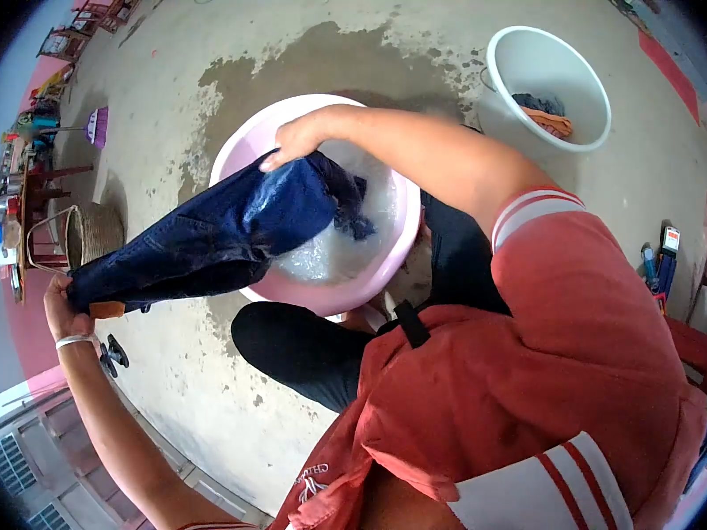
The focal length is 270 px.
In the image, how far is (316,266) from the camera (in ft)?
2.522

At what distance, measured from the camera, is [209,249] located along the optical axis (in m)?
0.409

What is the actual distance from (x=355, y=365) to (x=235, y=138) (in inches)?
25.36

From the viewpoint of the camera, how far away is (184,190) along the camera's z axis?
945mm

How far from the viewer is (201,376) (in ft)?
3.325

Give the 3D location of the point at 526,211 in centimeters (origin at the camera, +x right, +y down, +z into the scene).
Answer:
(12.3, -3.9, 16.2)

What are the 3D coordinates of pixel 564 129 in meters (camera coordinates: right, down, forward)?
(0.567, -0.373, 0.495)

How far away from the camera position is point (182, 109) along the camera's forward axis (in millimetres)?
875

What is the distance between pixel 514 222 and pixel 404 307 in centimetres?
34.3

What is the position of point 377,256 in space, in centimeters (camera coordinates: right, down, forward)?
(6.6, -2.4, 73.5)

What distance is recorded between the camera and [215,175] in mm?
662

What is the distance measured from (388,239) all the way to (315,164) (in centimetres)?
37.8

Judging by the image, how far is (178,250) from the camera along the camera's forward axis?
0.344m

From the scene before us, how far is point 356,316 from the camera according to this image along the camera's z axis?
0.775m

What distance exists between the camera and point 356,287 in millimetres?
677

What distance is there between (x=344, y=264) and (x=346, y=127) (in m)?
0.504
